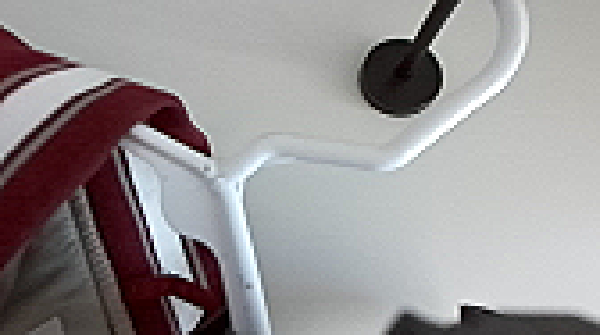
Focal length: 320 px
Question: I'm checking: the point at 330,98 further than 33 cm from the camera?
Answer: no

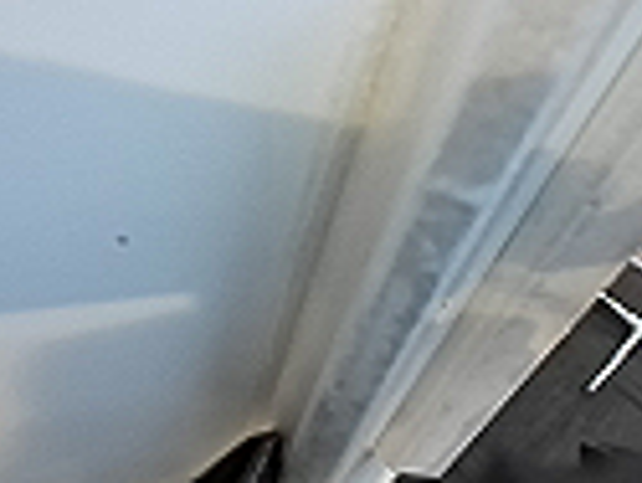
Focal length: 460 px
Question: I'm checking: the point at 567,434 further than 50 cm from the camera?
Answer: yes

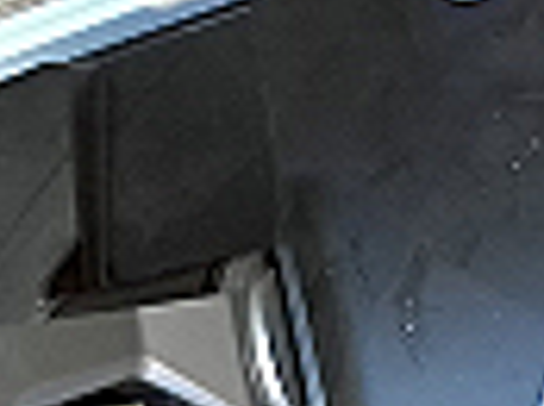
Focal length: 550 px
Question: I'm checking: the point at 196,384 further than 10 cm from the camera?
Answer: yes

